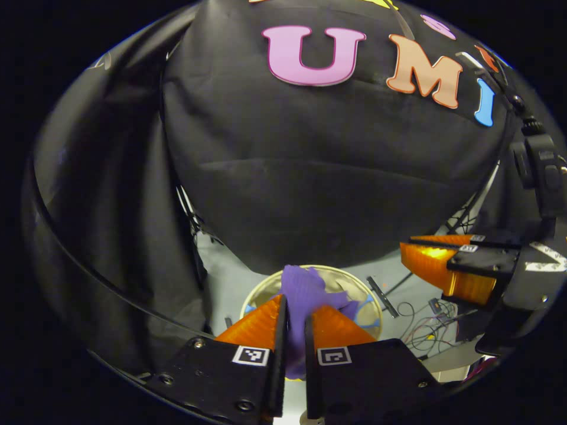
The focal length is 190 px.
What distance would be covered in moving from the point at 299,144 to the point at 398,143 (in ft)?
0.906

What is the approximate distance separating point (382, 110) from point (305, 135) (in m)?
0.211

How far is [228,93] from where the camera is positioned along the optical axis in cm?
33.1

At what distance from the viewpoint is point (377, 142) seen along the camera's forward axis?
41.0 centimetres

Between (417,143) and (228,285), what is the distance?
102.9 centimetres

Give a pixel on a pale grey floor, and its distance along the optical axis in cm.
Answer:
(227, 277), 88.8 cm

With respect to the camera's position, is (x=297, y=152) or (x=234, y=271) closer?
(x=297, y=152)

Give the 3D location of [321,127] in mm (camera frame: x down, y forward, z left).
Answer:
(-224, 389, -84)

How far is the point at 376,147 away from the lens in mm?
420

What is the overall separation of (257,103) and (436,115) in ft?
1.623

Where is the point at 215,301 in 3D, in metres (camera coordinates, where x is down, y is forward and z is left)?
(0.495, 0.800, 0.345)

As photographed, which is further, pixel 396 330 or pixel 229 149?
pixel 396 330

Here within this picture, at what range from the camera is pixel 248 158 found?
446 millimetres

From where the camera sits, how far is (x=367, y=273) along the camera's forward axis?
918 mm

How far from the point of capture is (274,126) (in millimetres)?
395

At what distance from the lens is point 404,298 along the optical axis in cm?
83.1

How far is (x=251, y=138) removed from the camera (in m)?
0.415

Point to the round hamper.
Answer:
(339,275)
